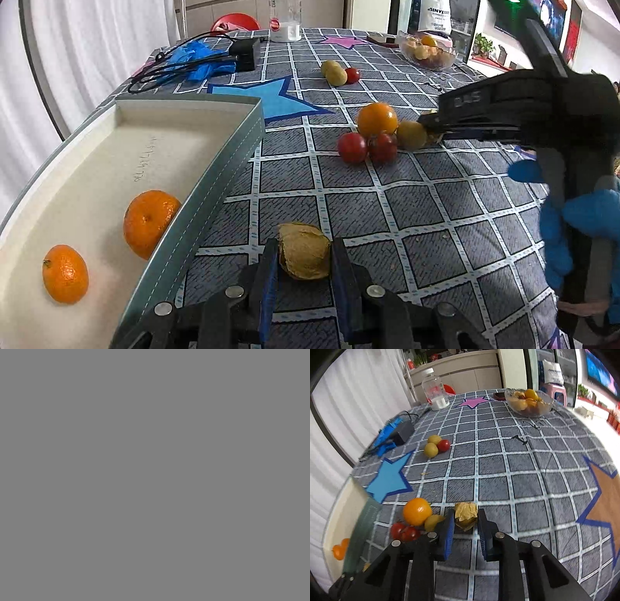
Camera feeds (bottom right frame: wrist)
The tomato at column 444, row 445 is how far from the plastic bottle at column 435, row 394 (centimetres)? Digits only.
26.0
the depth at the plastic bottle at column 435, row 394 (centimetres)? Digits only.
31.0
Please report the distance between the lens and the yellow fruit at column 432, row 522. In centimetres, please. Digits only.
11.6
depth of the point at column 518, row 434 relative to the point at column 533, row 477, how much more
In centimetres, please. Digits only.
5.3
